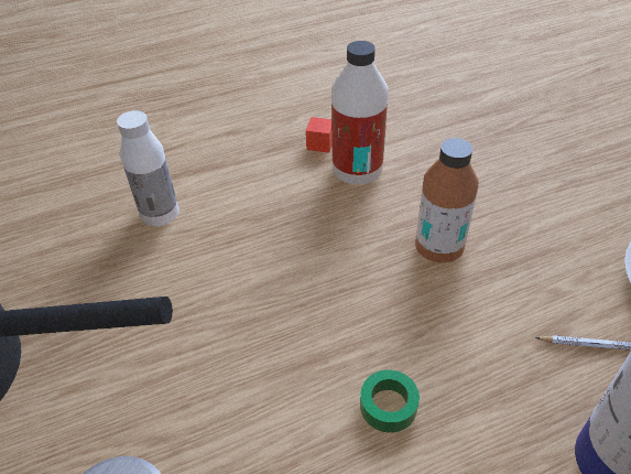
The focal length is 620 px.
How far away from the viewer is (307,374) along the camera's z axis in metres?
0.574

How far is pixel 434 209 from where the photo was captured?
61.5cm

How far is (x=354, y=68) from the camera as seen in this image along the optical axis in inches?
26.16

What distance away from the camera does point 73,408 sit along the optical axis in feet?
1.827

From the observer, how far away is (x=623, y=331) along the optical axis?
1.955ft

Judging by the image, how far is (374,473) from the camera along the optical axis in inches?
19.93

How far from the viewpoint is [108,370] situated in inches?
22.95

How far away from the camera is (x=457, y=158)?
1.889 feet

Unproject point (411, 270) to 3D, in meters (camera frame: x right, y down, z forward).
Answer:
(0.103, 0.036, 0.658)

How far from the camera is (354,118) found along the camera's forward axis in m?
0.687
